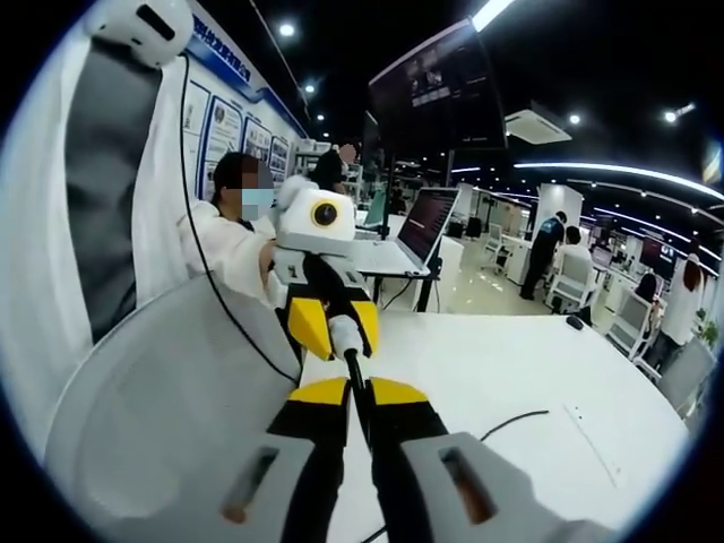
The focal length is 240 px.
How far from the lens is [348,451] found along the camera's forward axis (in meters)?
0.273

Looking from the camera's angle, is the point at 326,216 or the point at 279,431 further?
the point at 326,216

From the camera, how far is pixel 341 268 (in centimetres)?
21.2

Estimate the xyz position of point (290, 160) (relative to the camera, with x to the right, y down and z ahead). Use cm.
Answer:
(-121.2, -190.4, 358.7)

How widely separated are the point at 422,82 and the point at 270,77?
277.2 cm

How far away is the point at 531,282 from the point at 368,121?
305.1 centimetres

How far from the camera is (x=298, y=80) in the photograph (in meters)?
2.391

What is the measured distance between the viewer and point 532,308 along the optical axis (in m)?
2.575

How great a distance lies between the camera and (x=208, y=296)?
0.258 m

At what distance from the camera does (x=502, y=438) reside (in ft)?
0.933

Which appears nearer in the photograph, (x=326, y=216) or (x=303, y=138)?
(x=326, y=216)

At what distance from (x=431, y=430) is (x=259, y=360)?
332 millimetres

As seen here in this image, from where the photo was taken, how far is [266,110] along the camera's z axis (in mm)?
2357

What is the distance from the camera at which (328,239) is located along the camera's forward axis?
221mm

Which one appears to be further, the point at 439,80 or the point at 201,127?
the point at 201,127

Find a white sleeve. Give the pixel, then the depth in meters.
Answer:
[221, 259], 0.268 meters

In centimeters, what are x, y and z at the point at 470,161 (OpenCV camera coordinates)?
(237.3, -244.9, 444.4)

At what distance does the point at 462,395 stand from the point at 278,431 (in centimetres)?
44.9
